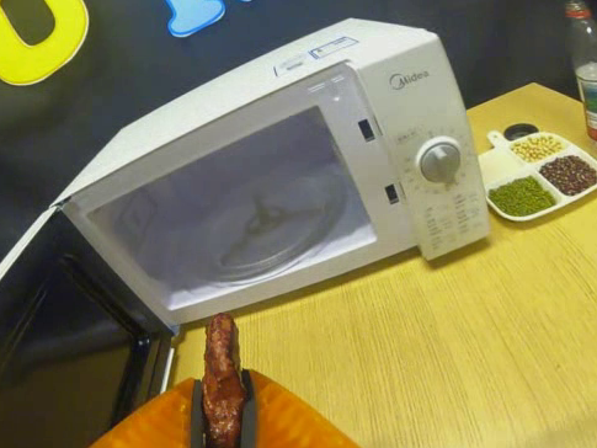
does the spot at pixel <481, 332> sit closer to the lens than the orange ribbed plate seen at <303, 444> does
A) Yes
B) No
B
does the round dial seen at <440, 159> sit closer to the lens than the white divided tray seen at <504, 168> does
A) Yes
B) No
A
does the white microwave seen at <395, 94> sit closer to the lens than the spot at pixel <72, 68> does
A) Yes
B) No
A
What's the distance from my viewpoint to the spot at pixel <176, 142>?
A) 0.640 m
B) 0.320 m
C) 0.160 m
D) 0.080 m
B
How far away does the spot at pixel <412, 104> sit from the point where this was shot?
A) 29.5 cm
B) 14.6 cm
A
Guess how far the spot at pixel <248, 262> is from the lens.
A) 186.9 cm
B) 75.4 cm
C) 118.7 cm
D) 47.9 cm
D
